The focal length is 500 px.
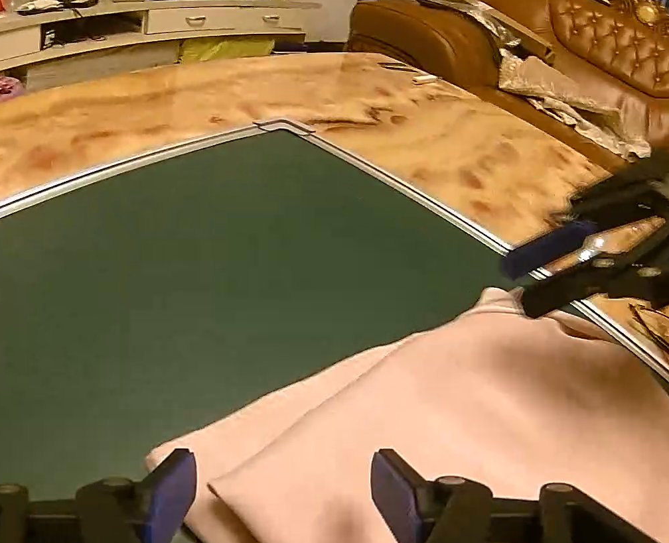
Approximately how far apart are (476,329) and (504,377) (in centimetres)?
3.3

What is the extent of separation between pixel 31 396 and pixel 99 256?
0.370 ft

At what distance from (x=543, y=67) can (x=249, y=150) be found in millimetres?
1553

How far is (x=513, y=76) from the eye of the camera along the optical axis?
1.573 metres

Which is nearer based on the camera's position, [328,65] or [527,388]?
[527,388]

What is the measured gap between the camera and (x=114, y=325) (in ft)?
0.826

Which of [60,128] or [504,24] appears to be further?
[504,24]

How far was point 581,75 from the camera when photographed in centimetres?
164.4

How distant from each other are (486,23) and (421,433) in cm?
183.8

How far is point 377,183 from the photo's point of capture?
1.469 feet

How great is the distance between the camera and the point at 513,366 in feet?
0.840

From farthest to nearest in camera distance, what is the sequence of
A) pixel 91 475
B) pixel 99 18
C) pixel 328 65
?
pixel 99 18
pixel 328 65
pixel 91 475

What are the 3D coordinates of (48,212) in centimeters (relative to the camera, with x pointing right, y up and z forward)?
(-20.1, 4.8, 31.8)

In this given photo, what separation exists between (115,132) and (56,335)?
0.300 meters

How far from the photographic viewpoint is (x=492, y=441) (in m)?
0.219

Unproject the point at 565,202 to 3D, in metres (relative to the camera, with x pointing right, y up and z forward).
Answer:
(0.297, 0.096, 0.599)

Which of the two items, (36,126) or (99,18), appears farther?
(99,18)

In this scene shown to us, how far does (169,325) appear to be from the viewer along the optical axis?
26.1cm

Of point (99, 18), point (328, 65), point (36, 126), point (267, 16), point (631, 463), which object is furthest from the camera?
point (267, 16)

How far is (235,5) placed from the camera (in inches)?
72.83

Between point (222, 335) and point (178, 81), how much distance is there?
47.2 cm

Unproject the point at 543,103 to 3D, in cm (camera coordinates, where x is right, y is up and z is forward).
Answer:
(71.2, 58.6, 154.9)

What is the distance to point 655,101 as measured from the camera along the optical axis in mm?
1538
